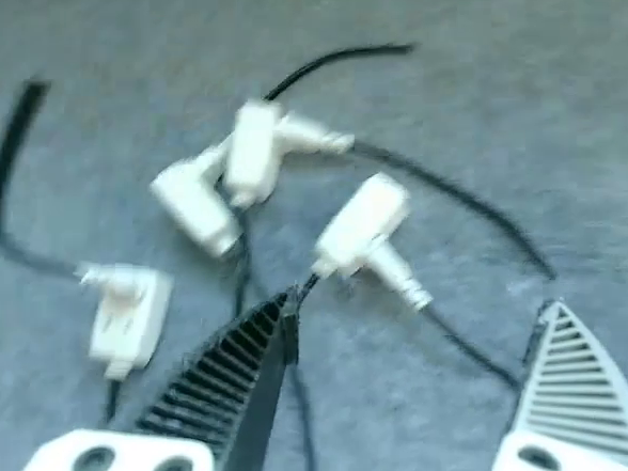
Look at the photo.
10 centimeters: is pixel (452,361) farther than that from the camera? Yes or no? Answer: Yes.
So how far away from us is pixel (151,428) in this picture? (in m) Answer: ~0.084 meters.
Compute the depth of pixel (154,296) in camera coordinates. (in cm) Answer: ~25.5 centimeters.
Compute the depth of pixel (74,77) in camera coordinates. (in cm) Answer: ~32.5 centimeters.
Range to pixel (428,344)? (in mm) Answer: ~234 millimeters.
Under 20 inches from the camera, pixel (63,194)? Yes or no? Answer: Yes.
